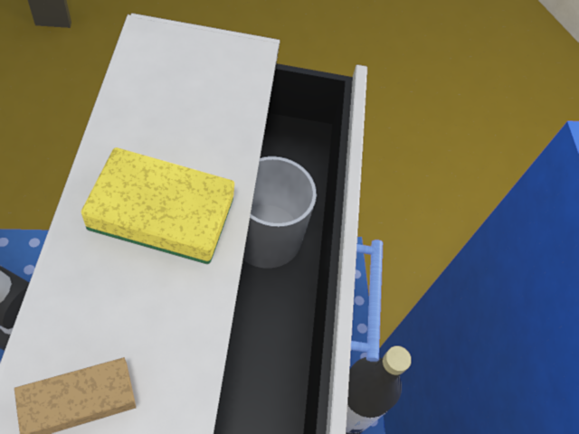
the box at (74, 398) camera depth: 16.5 inches
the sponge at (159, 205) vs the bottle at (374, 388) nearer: the sponge
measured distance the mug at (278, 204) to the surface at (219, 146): 4.5 inches
